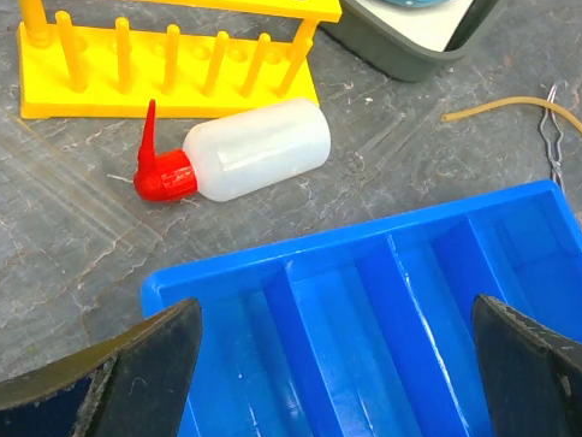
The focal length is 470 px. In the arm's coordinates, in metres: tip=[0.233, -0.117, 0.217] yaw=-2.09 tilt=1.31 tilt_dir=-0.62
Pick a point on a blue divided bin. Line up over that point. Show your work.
Blue divided bin: pixel (336, 419)
Spot straight below the gripper: (234, 389)
Error right in the image ≈ 0.055 m
Error up in the image ≈ -0.022 m
Image right, in the arm's axes = (cos(yaw), sin(yaw)) = (cos(-2.09), sin(-2.09)) = (-0.496, -0.868)
Image up, in the arm's axes = (-sin(yaw), cos(yaw)) = (0.868, -0.496)
Move = error right * image right + error up * image up = 0.055 * (-0.496, -0.868) + (-0.022) * (0.868, -0.496) = (-0.046, -0.037) m
Target = tip + move = (0.233, -0.117) + (-0.046, -0.037) = (0.187, -0.154) m
Length of the move = sqrt((-0.046)^2 + (-0.037)^2) = 0.059 m
Lined up already (within 0.02 m)? 0.059 >= 0.02, so no
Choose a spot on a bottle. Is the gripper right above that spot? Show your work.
Bottle: pixel (231, 157)
Spot straight below the gripper: (234, 389)
Error right in the image ≈ -0.023 m
Error up in the image ≈ 0.153 m
Image right, in the arm's axes = (cos(yaw), sin(yaw)) = (cos(-2.09), sin(-2.09)) = (-0.496, -0.868)
Image up, in the arm's axes = (-sin(yaw), cos(yaw)) = (0.868, -0.496)
Move = error right * image right + error up * image up = -0.023 * (-0.496, -0.868) + 0.153 * (0.868, -0.496) = (0.144, -0.056) m
Target = tip + move = (0.233, -0.117) + (0.144, -0.056) = (0.377, -0.173) m
Length of the move = sqrt(0.144^2 + (-0.056)^2) = 0.155 m
Lined up (within 0.02 m)? 0.155 >= 0.02, so no
